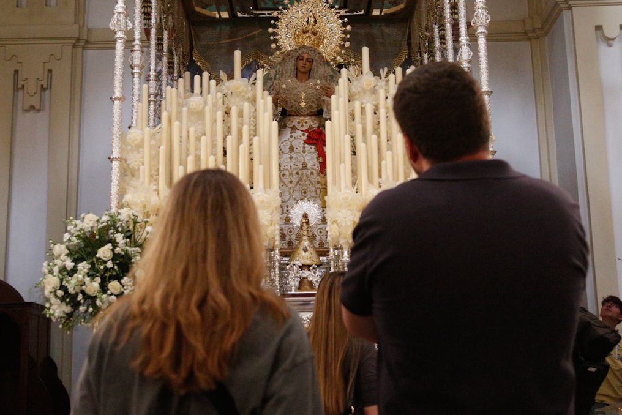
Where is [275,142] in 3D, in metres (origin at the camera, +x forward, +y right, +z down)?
(6.21, -0.24, -0.45)

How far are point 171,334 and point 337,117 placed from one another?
14.9ft

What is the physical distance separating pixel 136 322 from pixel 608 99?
7931 millimetres

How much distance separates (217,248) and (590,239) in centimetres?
740

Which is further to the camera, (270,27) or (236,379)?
(270,27)

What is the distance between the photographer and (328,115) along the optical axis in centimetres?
793

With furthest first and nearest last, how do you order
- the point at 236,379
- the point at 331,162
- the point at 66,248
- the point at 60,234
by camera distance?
the point at 60,234 → the point at 331,162 → the point at 66,248 → the point at 236,379

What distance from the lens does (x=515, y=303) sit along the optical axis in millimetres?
1961

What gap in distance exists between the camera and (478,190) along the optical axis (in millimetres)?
2015

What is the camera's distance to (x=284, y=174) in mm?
7692

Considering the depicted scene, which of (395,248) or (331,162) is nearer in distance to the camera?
(395,248)

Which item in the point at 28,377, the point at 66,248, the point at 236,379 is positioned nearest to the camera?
the point at 236,379

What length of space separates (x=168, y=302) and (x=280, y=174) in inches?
231

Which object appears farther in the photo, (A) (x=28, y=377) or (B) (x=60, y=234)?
(B) (x=60, y=234)

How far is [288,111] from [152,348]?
20.5 ft

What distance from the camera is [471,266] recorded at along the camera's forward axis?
196 centimetres

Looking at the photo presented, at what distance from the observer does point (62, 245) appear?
4.76m

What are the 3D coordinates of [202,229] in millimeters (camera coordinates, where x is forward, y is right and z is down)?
(1971, -236, 47)

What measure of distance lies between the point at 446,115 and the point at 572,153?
7.30m

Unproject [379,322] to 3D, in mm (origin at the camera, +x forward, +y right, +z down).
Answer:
(2047, 156, 261)

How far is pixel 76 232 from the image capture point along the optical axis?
4.83 meters

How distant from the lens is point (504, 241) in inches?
77.7

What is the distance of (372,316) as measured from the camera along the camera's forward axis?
2.13 m
